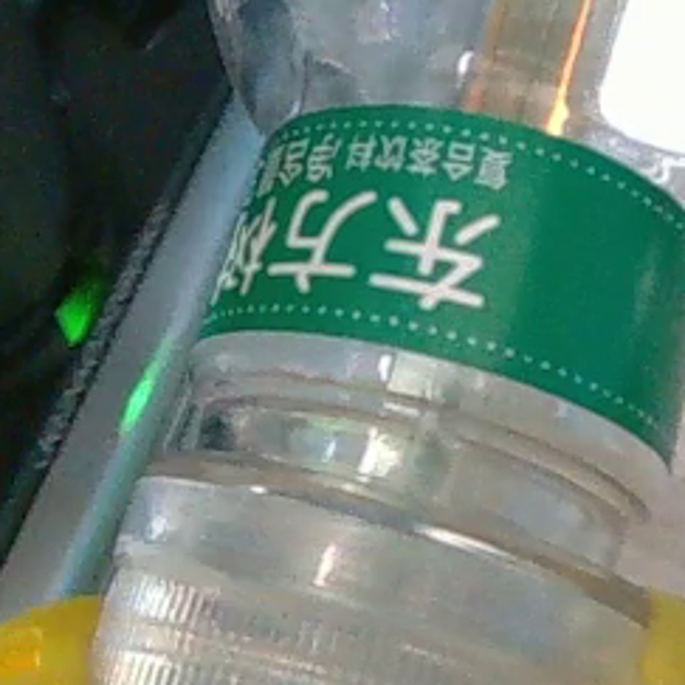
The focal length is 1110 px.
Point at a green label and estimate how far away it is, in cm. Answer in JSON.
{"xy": [455, 235], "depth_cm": 7.9}
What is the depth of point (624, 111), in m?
0.09
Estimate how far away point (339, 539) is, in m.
0.07
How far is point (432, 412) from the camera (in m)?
0.07
